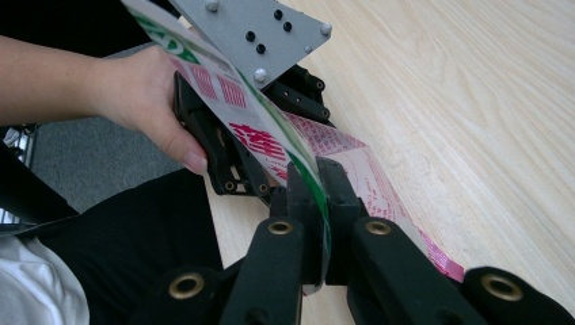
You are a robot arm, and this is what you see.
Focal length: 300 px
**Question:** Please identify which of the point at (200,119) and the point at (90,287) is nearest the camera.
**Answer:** The point at (200,119)

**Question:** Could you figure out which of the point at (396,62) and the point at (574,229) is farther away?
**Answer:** The point at (396,62)

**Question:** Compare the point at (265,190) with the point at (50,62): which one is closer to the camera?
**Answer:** The point at (265,190)

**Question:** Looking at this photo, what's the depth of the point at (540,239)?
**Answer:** 0.198 m

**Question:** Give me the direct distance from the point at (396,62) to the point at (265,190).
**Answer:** 0.200 m

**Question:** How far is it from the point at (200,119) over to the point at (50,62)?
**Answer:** 0.147 m

